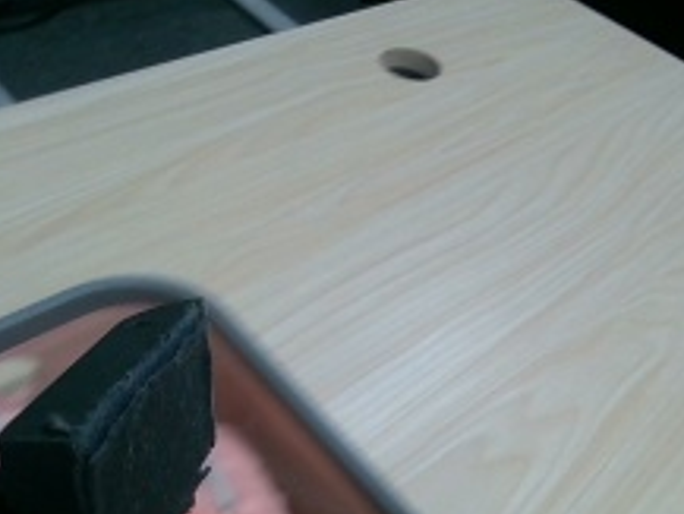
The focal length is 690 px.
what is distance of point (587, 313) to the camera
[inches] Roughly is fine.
15 in
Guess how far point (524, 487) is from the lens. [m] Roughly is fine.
0.30 m
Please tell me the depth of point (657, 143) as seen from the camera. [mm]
517 mm
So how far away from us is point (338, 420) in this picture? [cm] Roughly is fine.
31 cm
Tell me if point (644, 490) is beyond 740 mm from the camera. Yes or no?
no
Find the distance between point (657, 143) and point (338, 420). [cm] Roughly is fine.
36 cm
